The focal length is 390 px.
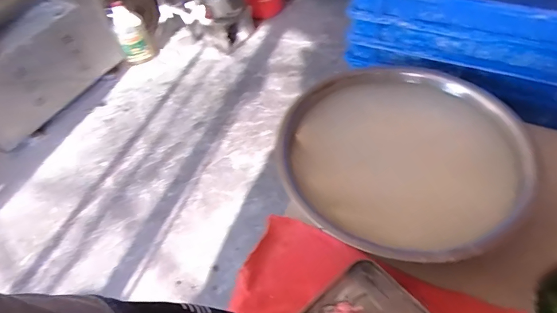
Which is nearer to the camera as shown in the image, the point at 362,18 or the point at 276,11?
the point at 362,18

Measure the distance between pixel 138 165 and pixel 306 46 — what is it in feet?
3.713

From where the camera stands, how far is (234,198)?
1661mm

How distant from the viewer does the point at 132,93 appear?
2.185 meters

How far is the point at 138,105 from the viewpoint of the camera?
7.107ft

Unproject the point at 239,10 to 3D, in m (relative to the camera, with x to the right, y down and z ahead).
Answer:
(-0.226, -0.838, 2.226)

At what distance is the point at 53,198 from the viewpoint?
1.765 m

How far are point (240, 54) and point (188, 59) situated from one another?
0.330 metres

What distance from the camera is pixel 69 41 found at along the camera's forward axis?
201.8cm

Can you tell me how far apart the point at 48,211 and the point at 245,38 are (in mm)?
1386

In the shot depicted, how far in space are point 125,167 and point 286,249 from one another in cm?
139.3

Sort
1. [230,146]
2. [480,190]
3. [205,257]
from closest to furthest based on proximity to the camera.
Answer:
[480,190], [205,257], [230,146]

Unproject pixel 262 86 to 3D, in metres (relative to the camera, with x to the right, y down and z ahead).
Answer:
(-0.085, -0.379, 2.089)

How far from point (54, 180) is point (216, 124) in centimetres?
80.8

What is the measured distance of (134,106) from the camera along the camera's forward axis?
84.98 inches

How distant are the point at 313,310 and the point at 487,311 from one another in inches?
9.52

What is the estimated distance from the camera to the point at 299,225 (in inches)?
25.63

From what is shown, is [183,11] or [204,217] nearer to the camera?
[204,217]

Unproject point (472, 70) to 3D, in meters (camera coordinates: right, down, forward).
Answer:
(0.362, -0.161, 0.722)

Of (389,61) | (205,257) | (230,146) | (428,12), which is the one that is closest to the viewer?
(428,12)

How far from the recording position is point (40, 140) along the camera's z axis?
2.011m

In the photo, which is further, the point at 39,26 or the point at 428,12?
the point at 39,26

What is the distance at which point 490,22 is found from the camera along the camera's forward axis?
649mm
